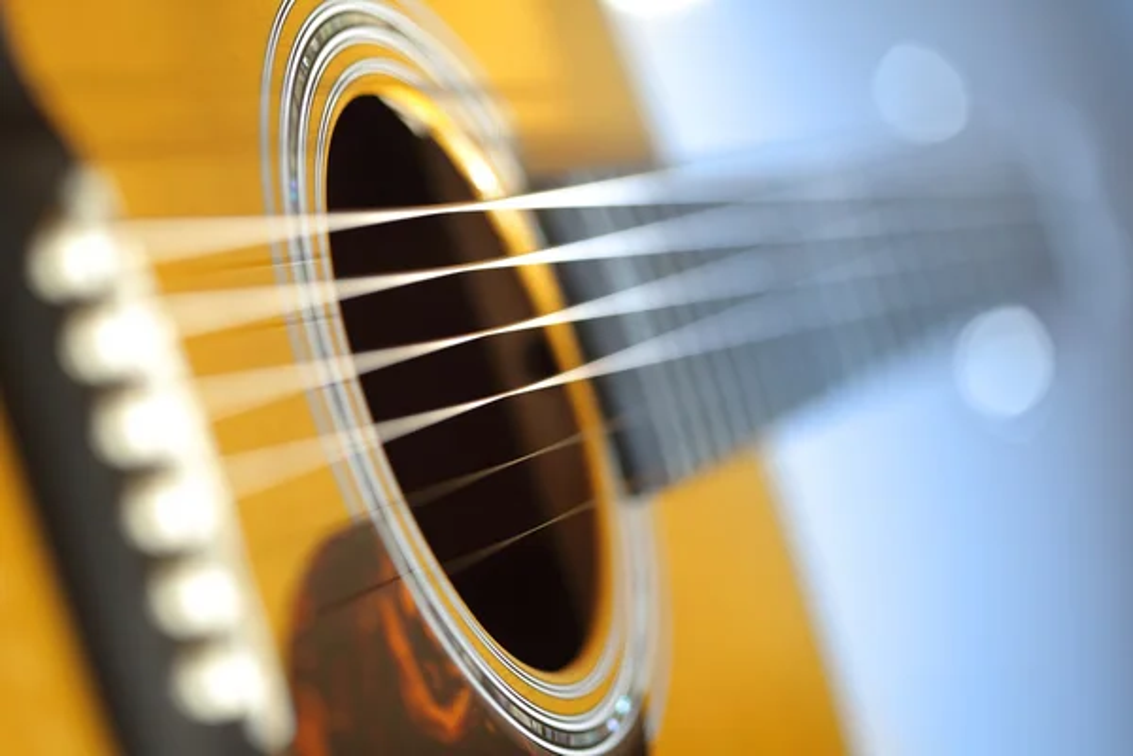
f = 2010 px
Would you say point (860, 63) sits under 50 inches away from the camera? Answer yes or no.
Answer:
yes
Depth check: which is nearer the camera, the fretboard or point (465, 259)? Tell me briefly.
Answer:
point (465, 259)
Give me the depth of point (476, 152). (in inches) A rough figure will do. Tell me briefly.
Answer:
Its depth is about 17 inches.
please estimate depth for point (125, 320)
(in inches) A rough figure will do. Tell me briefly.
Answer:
It's about 13 inches away.
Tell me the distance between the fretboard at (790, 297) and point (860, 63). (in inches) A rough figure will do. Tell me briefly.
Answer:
~7 inches
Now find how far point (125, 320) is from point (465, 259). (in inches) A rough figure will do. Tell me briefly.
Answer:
I'd say 4 inches.
